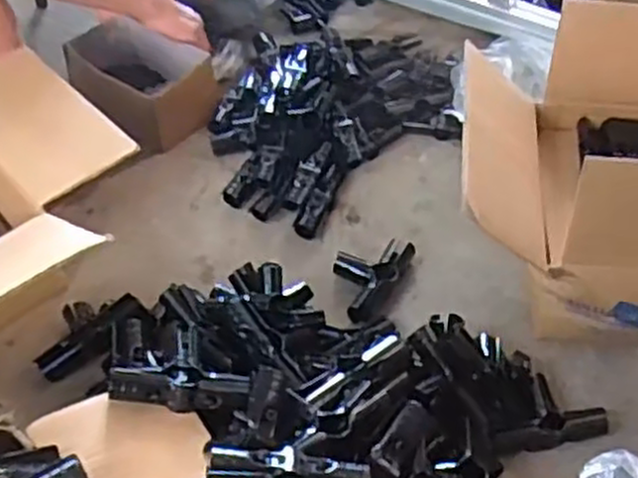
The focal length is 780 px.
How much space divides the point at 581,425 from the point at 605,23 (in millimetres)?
546

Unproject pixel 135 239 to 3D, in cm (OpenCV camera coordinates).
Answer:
(-25.2, 0.1, 110.3)

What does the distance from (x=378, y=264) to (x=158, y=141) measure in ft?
1.395

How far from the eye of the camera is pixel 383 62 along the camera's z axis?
51.39 inches

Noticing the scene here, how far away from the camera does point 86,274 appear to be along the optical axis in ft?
3.438

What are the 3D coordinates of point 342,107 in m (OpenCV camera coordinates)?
(0.036, -0.195, 1.172)

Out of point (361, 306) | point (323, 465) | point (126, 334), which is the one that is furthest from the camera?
point (361, 306)

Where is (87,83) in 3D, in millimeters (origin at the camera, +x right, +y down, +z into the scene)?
(-343, -231, 1206)

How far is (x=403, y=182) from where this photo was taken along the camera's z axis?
1.168m

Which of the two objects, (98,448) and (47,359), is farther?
(47,359)

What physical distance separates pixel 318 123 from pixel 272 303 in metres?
0.388

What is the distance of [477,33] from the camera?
135.0cm

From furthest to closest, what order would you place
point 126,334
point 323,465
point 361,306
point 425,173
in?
point 425,173 → point 361,306 → point 126,334 → point 323,465

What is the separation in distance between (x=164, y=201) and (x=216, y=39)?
1.212ft

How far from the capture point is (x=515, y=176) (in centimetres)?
92.0

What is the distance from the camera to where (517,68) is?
1244 millimetres

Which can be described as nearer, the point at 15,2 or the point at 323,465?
the point at 323,465

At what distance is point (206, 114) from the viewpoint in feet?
4.108

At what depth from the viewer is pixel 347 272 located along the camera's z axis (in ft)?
3.282

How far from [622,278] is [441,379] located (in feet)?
0.791

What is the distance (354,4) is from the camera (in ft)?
4.883

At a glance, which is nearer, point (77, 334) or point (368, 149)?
point (77, 334)

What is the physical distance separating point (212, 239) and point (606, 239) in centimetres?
53.2
